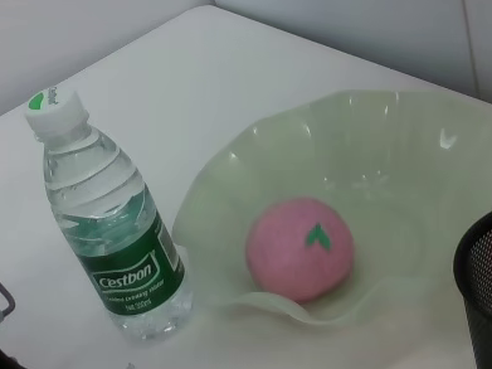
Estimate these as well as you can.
the bottle at (107, 232)_width: 5.8cm
lens-to-bottle at (107, 232) distance: 45.1cm
